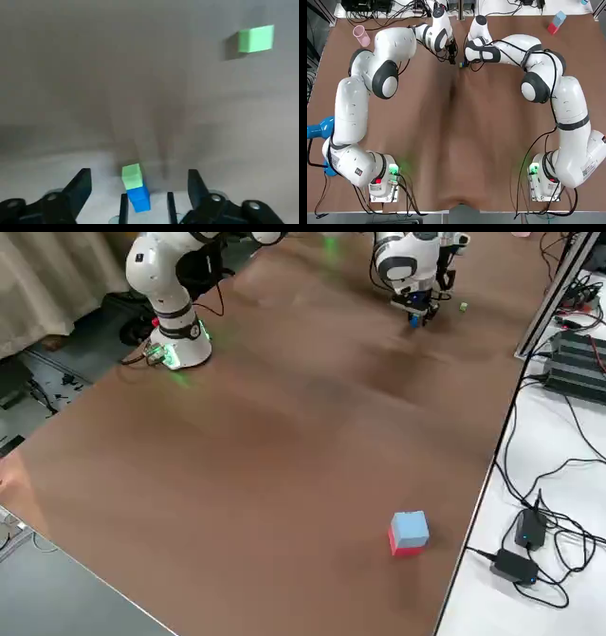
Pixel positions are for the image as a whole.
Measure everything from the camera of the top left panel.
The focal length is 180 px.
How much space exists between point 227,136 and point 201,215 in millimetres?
152

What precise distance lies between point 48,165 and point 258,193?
0.28 meters

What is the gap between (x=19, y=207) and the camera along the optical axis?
3.64 inches

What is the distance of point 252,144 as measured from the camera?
0.22 meters

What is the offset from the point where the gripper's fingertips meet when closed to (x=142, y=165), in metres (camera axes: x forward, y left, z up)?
(0.063, 0.002, -0.011)

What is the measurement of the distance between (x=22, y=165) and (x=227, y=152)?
0.798 ft

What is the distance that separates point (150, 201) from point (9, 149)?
0.582 feet

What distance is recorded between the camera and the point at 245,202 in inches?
3.72

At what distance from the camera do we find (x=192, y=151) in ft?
0.71

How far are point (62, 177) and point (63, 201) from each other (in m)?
0.14

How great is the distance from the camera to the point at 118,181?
225 mm

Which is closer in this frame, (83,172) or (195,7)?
(83,172)

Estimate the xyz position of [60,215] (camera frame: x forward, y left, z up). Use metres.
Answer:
(0.077, 0.039, -0.044)

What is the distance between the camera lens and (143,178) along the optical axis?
0.23 metres

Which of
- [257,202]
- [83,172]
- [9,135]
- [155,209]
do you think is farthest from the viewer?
[155,209]

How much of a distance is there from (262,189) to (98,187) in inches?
8.65

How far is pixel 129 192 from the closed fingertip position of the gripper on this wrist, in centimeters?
5.9

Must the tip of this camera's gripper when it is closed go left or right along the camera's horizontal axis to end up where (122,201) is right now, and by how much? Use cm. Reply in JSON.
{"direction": "left", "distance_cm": 2.1}

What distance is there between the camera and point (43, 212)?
85mm

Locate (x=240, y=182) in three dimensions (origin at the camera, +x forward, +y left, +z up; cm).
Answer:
(23.9, -11.9, -9.1)

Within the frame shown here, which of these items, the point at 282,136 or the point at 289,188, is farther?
the point at 289,188

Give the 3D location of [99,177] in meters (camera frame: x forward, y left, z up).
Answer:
(0.221, 0.062, -0.077)

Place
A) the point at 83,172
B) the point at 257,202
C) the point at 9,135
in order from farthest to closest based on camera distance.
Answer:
the point at 9,135, the point at 83,172, the point at 257,202

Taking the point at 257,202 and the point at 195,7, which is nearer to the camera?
the point at 257,202

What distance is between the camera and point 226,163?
0.743 feet

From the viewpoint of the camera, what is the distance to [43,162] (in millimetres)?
208

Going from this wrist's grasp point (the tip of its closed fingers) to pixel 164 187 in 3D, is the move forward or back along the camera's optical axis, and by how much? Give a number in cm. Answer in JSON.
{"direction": "forward", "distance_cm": 7.7}
